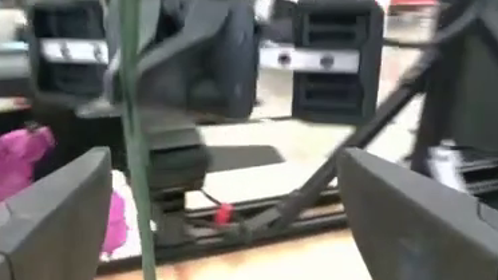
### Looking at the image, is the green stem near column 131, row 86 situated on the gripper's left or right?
Left

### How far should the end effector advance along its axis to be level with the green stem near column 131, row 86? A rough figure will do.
0.05 meters

